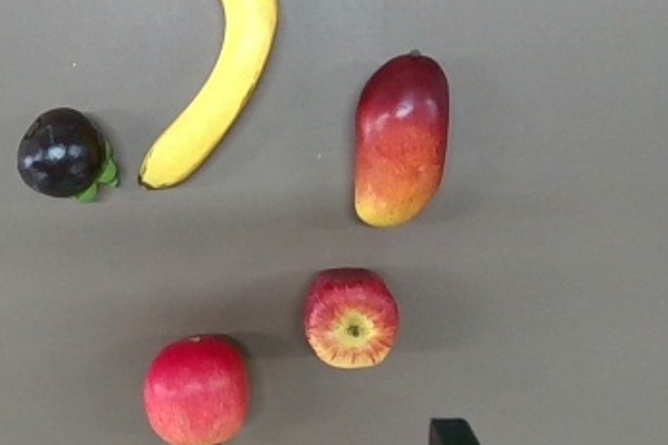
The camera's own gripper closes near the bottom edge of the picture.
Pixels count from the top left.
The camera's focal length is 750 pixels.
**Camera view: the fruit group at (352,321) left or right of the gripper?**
right

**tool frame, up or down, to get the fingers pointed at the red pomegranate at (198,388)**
down

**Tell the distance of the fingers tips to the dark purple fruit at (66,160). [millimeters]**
around 365 mm

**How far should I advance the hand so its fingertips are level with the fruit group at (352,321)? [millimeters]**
around 341 mm

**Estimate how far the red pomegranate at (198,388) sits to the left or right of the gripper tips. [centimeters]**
left by 3.4 cm

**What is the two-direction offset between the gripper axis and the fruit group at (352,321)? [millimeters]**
right by 72 mm, down by 80 mm

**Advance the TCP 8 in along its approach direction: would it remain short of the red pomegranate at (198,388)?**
yes

